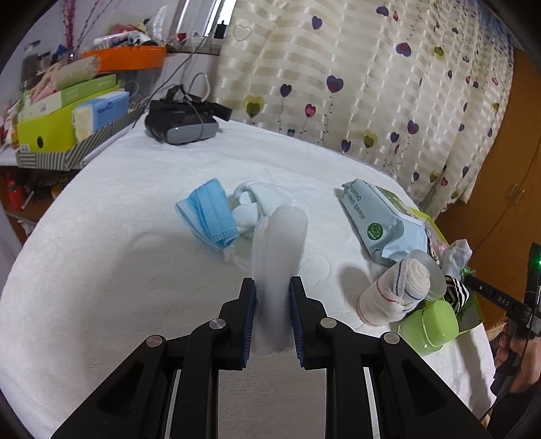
Q: How much is the distance from pixel column 404, row 211 to the white table at column 101, row 270 in metres? Just the number.
A: 0.354
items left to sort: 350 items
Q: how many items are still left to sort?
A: 350 items
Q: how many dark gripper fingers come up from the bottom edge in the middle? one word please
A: two
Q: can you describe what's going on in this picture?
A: a dark gripper is reaching over a big white table, with some blue and pale cloths in front of it. a blue and white packet and some rolled-up items sit on the right, and there are colorful boxes stacked on the left. a window and a wooden door are in the background.
Q: Depth estimate for pixel column 204, row 140, please. In metres, please. Just the number.
A: 0.367
Q: How far from the point at column 278, row 250 is pixel column 207, row 252 in metres? Just the number.
A: 0.093
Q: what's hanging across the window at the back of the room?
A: it's a pale curtain with a pattern of small hearts.
Q: Does the white table at column 101, row 270 lie beyond 0.07 meters of the camera?
A: Yes.
